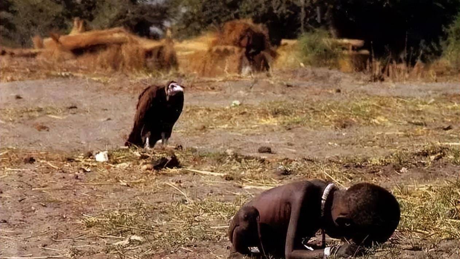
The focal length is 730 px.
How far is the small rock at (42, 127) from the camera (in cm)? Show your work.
Opposite edges: (35, 127), (49, 127)
True size ≈ 21.8 cm
Apparent size = 49 - 35 = 14 px
Depth = focal length × true size / apparent size = 730 × 21.8 / 14 = 1136.7 cm
